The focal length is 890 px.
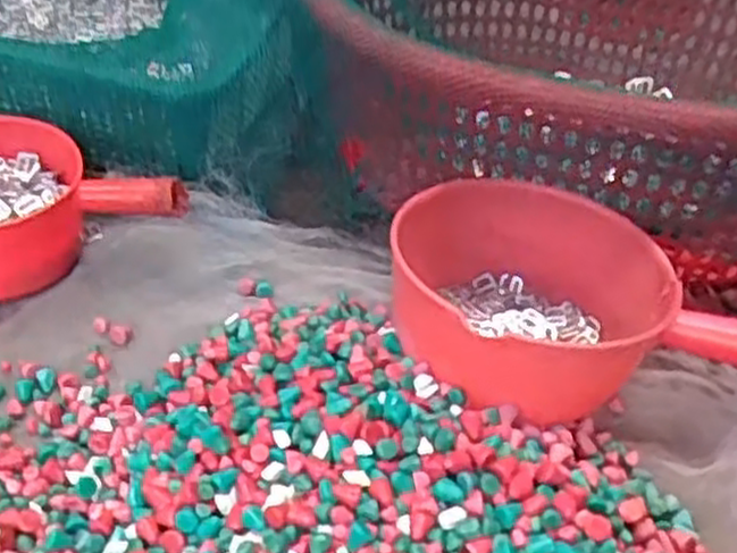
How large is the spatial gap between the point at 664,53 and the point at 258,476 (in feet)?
2.073

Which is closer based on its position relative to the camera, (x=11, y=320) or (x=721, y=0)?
(x=11, y=320)

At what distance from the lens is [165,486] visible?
52.9 cm

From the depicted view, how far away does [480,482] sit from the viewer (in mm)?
518

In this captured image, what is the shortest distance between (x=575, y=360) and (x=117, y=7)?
693 millimetres

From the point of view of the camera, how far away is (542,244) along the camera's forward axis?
0.687m

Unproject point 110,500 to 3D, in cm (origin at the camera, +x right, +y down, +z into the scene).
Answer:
(-16.0, 13.9, 54.0)

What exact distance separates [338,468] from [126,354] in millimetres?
202

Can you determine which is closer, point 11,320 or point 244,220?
point 11,320

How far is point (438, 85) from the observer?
24.18 inches

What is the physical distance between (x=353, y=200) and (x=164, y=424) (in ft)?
0.820

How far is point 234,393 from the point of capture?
587 millimetres

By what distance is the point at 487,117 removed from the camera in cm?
62.6

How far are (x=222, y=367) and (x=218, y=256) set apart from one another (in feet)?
0.397

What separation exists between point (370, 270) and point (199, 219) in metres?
0.145

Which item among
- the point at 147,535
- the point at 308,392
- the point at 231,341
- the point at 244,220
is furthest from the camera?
the point at 244,220

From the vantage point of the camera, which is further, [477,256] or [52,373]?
[477,256]

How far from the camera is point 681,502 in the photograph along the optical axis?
0.569 metres

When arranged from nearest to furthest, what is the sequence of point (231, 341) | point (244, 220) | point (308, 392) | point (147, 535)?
1. point (147, 535)
2. point (308, 392)
3. point (231, 341)
4. point (244, 220)

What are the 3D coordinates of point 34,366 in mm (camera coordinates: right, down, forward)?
(-237, 64, 618)

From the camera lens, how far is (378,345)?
62.0cm

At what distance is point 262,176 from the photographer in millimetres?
737

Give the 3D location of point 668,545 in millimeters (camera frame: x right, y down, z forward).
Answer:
(177, 159, 530)
